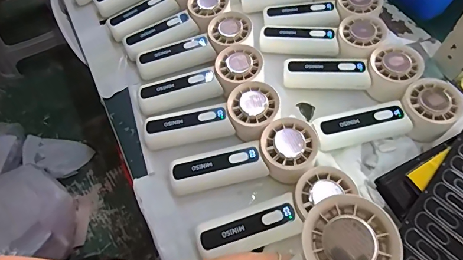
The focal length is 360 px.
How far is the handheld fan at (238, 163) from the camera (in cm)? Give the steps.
Endpoints: (171, 163), (318, 147)
Physical span ≈ 15.7 cm
Span in pixels = √((318 − 171)² + (163 − 147)²) = 148 px
Depth = focal length × physical span ÷ span in pixels = 360 × 15.7 ÷ 148 = 38.2 cm
